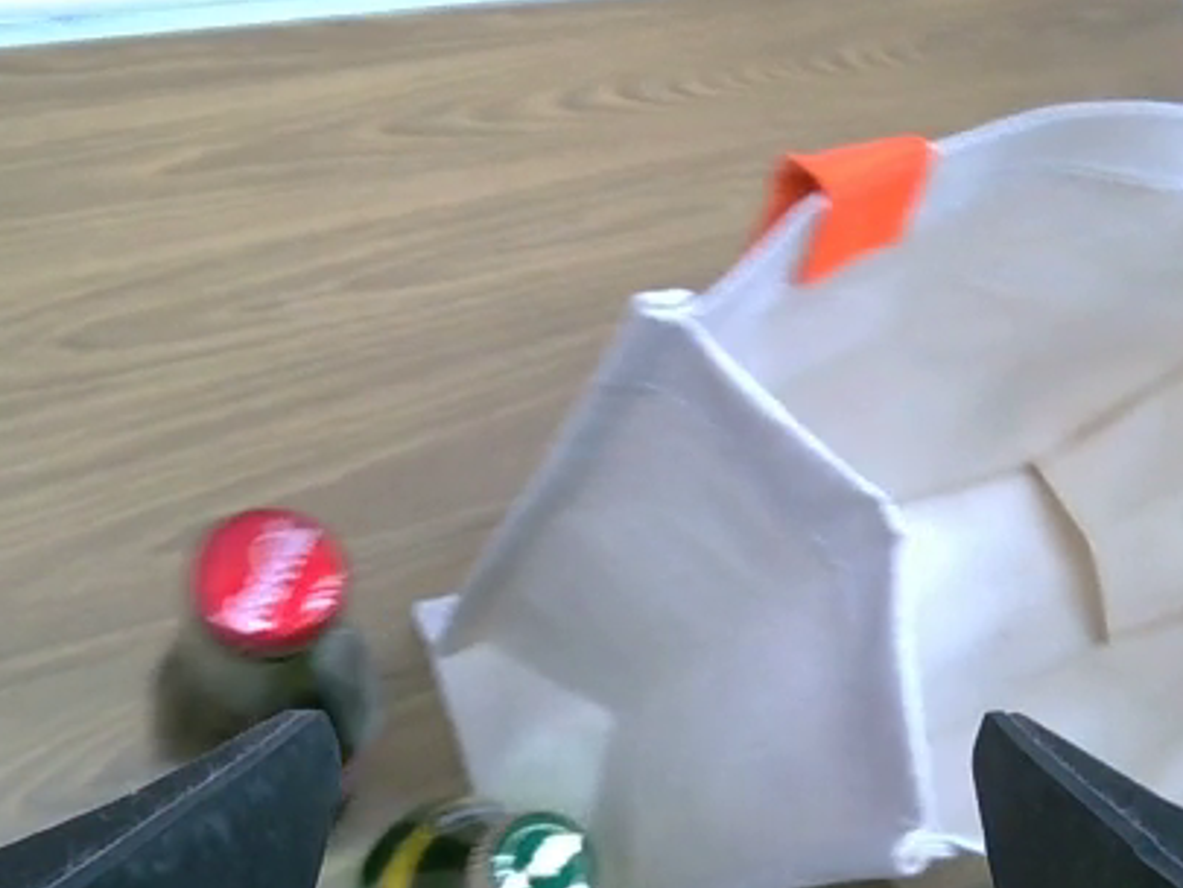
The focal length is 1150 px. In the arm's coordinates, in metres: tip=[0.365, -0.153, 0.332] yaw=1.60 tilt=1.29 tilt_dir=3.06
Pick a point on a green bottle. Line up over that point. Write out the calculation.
Green bottle: at (474, 883)
Going straight down, the gripper lands at: (476, 873)
Error right in the image ≈ 0.000 m
Error up in the image ≈ -0.002 m
Image right, in the arm's axes = (cos(yaw), sin(yaw)) = (cos(1.60), sin(1.60)) = (-0.029, 1.000)
Image up, in the arm's axes = (-sin(yaw), cos(yaw)) = (-1.000, -0.029)
Move = error right × image right + error up × image up = 0.000 × (-0.029, 1.000) + (-0.002) × (-1.000, -0.029) = (0.002, 0.000) m
New position = tip + move = (0.365, -0.153) + (0.002, 0.000) = (0.367, -0.153) m
Length of the move = √(0.002² + 0.000²) = 0.002 m
Lined up before moving (within 0.02 m)? 0.002 < 0.02, so yes
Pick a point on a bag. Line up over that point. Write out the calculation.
Bag: at (1111, 422)
Going straight down, the gripper lands at: (476, 873)
Error right in the image ≈ 0.289 m
Error up in the image ≈ 0.229 m
Image right, in the arm's axes = (cos(yaw), sin(yaw)) = (cos(1.60), sin(1.60)) = (-0.029, 1.000)
Image up, in the arm's axes = (-sin(yaw), cos(yaw)) = (-1.000, -0.029)
Move = error right × image right + error up × image up = 0.289 × (-0.029, 1.000) + 0.229 × (-1.000, -0.029) = (-0.237, 0.282) m
New position = tip + move = (0.365, -0.153) + (-0.237, 0.282) = (0.128, 0.129) m
Length of the move = √((-0.237)² + 0.282²) = 0.368 m
Lined up before moving (within 0.02 m)? 0.368 ≥ 0.02, so no
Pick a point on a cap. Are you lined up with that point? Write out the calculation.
Cap: at (267, 568)
Going straight down, the gripper lands at: (476, 873)
Error right in the image ≈ -0.052 m
Error up in the image ≈ 0.043 m
Image right, in the arm's axes = (cos(yaw), sin(yaw)) = (cos(1.60), sin(1.60)) = (-0.029, 1.000)
Image up, in the arm's axes = (-sin(yaw), cos(yaw)) = (-1.000, -0.029)
Move = error right × image right + error up × image up = -0.052 × (-0.029, 1.000) + 0.043 × (-1.000, -0.029) = (-0.041, -0.053) m
New position = tip + move = (0.365, -0.153) + (-0.041, -0.053) = (0.324, -0.206) m
Length of the move = √((-0.041)² + (-0.053)²) = 0.067 m
Lined up (within 0.02 m)? 0.067 ≥ 0.02, so no
